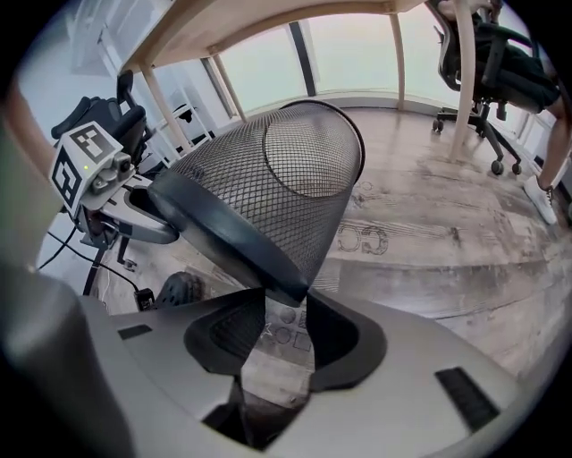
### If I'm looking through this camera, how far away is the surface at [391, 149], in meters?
0.398 m

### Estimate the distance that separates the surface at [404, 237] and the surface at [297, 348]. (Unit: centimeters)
31.0 cm

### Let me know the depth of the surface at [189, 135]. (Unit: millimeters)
1211 mm

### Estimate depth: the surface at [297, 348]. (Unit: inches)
7.5 in

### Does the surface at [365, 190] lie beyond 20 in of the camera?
no

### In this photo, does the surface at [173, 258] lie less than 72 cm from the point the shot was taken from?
yes

